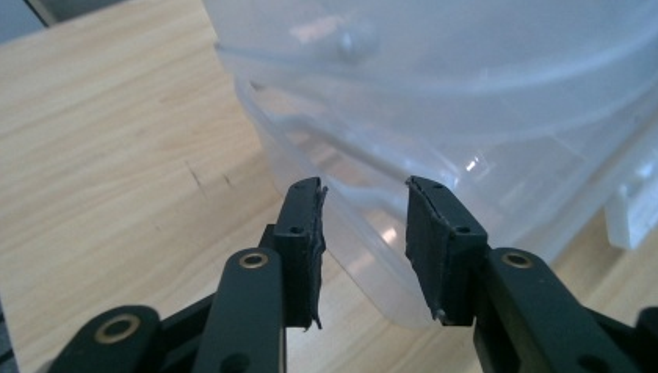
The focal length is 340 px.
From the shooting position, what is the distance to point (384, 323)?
223mm

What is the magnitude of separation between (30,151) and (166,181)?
5.11 inches

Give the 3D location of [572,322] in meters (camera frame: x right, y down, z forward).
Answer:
(0.038, 0.021, 0.052)

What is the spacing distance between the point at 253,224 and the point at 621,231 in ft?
0.776

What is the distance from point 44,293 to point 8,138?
0.529 ft

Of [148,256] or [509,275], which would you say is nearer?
[509,275]

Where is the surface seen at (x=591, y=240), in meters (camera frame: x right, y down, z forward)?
(0.197, 0.041, 0.251)

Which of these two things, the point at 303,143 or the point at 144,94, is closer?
the point at 303,143

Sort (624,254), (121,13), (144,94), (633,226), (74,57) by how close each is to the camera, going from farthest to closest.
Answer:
(121,13)
(74,57)
(144,94)
(624,254)
(633,226)

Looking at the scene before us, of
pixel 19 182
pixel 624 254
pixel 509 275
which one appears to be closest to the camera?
pixel 509 275

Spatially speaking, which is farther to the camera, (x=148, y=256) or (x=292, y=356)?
(x=148, y=256)

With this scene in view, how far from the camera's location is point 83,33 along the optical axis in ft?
1.237

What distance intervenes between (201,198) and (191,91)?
122mm

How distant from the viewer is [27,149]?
29.5 cm

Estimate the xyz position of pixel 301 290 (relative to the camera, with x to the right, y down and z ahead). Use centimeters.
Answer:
(-0.6, 2.3, 7.6)

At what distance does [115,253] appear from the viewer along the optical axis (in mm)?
247

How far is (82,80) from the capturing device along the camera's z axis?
338 mm

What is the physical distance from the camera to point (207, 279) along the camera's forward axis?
23.8cm

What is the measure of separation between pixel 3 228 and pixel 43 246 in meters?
0.039

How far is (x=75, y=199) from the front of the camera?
0.269 meters

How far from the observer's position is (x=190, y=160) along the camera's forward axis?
0.289 m

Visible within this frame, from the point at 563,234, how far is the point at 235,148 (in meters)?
0.271

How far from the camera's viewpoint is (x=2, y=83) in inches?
13.23
